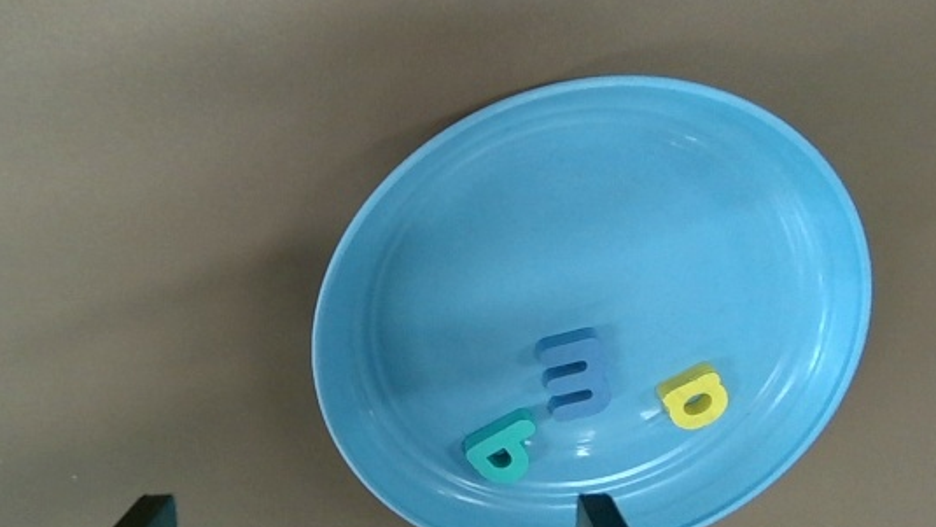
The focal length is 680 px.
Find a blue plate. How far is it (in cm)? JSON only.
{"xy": [655, 217], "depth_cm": 24.1}
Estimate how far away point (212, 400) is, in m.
0.268
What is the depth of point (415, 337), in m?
0.255
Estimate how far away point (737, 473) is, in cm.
27.0
